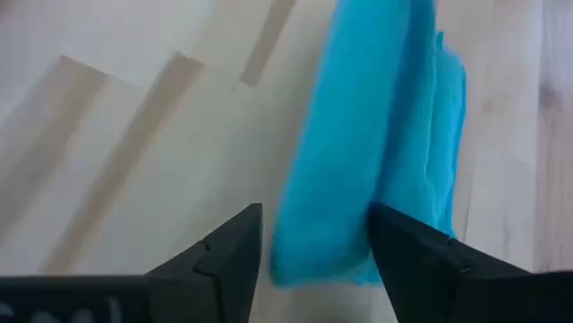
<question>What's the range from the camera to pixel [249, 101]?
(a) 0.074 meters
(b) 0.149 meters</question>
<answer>(b) 0.149 meters</answer>
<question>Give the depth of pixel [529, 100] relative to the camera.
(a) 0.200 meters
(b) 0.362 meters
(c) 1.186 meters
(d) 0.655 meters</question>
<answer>(a) 0.200 meters</answer>
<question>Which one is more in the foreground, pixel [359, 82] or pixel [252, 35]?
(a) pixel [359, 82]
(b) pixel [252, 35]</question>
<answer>(a) pixel [359, 82]</answer>
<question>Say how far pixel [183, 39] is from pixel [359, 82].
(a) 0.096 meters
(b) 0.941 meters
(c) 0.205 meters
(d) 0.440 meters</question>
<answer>(a) 0.096 meters</answer>
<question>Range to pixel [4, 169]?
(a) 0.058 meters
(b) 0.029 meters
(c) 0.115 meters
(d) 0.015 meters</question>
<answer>(c) 0.115 meters</answer>
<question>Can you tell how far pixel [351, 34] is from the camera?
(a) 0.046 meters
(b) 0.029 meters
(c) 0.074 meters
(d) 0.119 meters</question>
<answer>(d) 0.119 meters</answer>
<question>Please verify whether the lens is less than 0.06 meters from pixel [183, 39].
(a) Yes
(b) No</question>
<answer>(b) No</answer>
